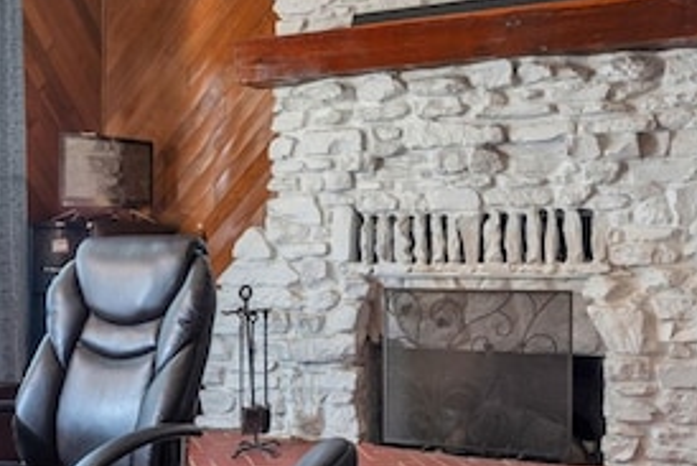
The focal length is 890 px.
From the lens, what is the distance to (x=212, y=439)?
394 centimetres

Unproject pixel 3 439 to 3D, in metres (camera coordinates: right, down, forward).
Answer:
(-1.22, 0.73, 3.07)

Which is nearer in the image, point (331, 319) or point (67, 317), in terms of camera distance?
point (67, 317)

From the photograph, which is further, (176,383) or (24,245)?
(24,245)

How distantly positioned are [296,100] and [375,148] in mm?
444

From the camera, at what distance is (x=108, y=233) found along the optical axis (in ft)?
14.0

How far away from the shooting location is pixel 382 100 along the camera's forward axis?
389 cm

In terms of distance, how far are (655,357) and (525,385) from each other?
531 millimetres

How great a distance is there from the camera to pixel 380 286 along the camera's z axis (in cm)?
398

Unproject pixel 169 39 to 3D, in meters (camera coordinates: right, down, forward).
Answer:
(-0.94, -1.01, 4.63)

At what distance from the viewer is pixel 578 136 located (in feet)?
11.8

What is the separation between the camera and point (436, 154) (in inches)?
150

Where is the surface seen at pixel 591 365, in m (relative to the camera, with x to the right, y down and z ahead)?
(1.00, 0.55, 3.74)

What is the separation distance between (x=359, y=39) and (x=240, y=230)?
1.21 meters

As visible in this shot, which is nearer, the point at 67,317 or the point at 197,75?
the point at 67,317

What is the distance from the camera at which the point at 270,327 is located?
4.07 m

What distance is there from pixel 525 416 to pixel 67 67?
2.82 meters

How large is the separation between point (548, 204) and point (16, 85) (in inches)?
93.4

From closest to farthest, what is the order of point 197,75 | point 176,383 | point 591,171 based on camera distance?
point 176,383, point 591,171, point 197,75

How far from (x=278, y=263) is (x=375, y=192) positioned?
0.56 metres

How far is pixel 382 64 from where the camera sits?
374cm

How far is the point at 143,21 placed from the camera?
4696 mm

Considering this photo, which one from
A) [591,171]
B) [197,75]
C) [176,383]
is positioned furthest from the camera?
[197,75]
